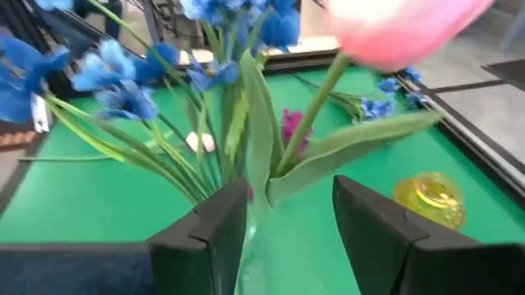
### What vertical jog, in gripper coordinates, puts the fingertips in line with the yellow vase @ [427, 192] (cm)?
8.6 cm down

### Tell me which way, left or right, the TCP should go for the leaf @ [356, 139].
right

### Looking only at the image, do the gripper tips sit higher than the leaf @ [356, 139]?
no

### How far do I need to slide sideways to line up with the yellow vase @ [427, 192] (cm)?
16.2 cm right

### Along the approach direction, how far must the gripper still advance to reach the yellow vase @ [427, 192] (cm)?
14.3 cm

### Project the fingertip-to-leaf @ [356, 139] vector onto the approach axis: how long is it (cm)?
2.3 cm

